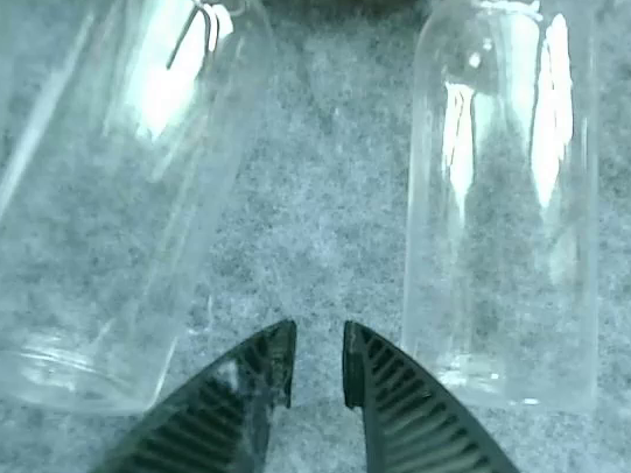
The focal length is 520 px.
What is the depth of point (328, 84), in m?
0.140
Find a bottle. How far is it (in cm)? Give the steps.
Pixel: (500, 273)
Opposite edges: (409, 180), (595, 186)
Apparent size = sqrt((595 - 409)^2 + (186 - 180)^2) = 186 px
Actual size ≈ 5.3 cm
Depth = focal length * actual size / apparent size = 520 * 5.3 / 186 = 14.8 cm
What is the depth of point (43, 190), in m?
0.127
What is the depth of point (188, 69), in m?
0.135
